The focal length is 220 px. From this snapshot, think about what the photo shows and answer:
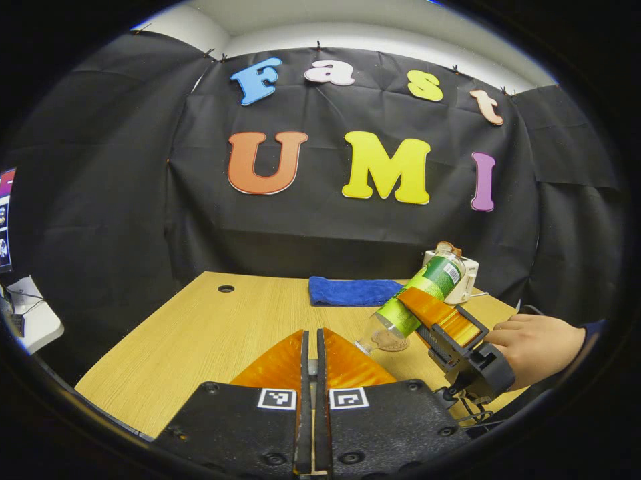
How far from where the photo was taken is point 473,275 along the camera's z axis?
0.523 meters

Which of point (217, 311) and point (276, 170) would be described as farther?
point (276, 170)

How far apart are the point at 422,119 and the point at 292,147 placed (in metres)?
0.577

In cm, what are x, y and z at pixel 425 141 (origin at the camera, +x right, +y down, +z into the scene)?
(42.8, -45.4, 70.1)

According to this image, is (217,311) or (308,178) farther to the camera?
(308,178)

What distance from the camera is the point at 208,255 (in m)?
0.764

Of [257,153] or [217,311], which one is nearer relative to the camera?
[217,311]

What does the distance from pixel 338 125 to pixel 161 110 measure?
2.522 ft

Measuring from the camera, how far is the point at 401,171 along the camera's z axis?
0.718 metres

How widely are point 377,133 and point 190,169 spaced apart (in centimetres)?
75.7

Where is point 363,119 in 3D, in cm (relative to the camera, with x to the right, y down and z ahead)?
(17.6, -54.2, 71.0)

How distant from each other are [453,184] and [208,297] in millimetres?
972

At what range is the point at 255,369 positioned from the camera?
0.257 ft

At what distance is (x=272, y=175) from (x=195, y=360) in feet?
2.272

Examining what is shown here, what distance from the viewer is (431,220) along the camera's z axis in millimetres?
726

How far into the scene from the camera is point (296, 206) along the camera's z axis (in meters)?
0.740

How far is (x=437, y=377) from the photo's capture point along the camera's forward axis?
10.21 inches

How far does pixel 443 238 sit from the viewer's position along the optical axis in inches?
28.88

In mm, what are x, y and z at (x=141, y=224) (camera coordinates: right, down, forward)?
(-665, -72, 591)

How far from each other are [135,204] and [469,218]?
50.81 inches

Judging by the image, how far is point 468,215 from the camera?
28.10 inches
